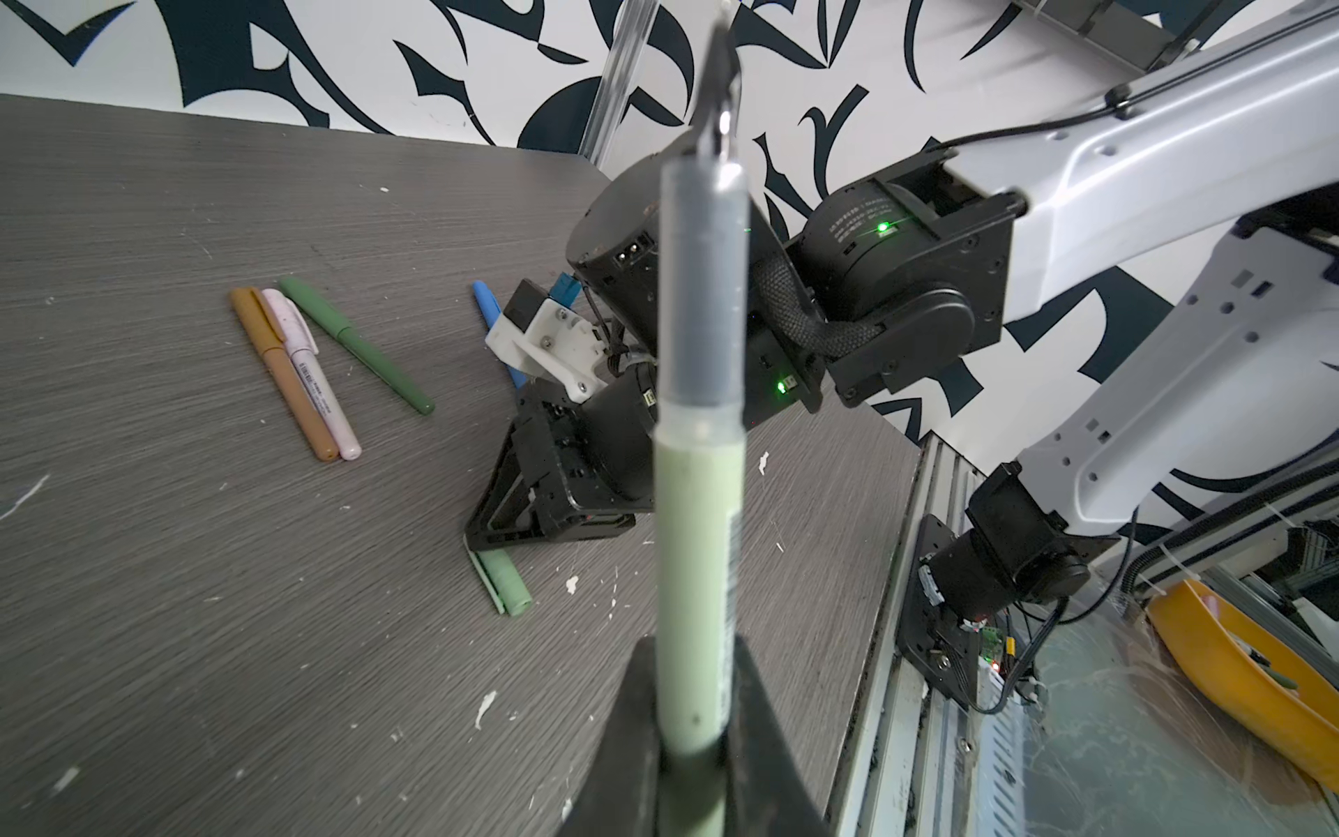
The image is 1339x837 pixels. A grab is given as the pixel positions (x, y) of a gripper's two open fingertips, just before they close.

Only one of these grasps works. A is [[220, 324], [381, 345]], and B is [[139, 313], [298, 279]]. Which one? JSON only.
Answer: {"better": "A", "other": "slips"}

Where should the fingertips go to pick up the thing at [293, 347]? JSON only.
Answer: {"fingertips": [[248, 393], [381, 345]]}

